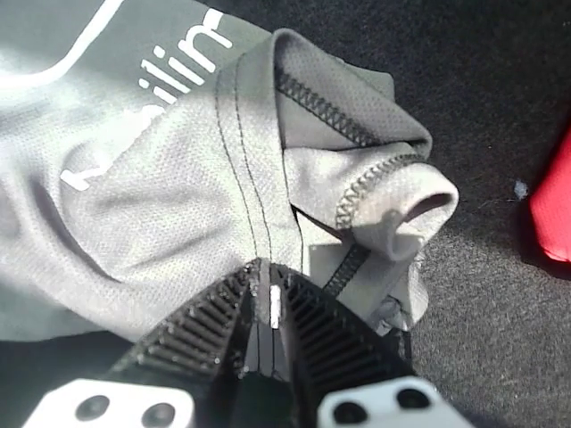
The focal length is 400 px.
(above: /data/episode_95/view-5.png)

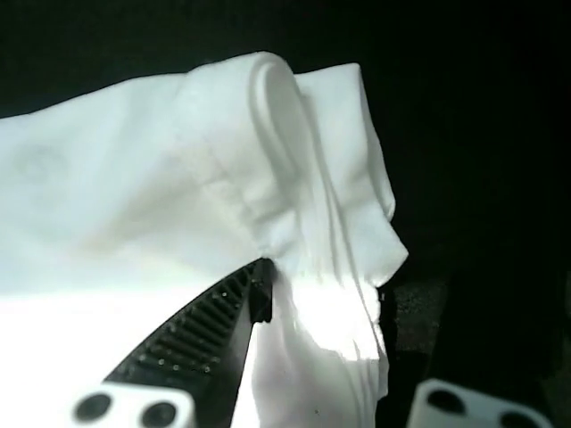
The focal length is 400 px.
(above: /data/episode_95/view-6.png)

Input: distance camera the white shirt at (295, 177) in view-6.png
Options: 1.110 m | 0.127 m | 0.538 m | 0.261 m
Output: 0.127 m
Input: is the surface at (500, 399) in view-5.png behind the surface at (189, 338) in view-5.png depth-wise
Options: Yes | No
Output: Yes
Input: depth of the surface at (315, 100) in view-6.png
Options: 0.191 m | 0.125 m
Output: 0.125 m
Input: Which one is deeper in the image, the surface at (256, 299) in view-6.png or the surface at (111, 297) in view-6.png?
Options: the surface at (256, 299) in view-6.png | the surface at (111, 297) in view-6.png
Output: the surface at (111, 297) in view-6.png
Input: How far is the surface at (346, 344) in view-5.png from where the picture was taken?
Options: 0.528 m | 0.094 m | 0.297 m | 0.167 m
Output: 0.094 m
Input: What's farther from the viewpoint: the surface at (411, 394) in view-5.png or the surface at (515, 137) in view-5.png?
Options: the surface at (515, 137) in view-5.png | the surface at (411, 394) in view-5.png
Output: the surface at (515, 137) in view-5.png
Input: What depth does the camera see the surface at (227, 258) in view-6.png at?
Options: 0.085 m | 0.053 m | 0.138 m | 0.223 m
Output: 0.138 m
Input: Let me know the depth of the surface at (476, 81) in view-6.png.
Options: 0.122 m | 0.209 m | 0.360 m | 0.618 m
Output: 0.122 m
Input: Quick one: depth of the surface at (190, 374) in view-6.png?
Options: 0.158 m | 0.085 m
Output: 0.085 m
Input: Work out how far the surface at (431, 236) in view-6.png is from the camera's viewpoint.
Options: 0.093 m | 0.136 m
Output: 0.136 m
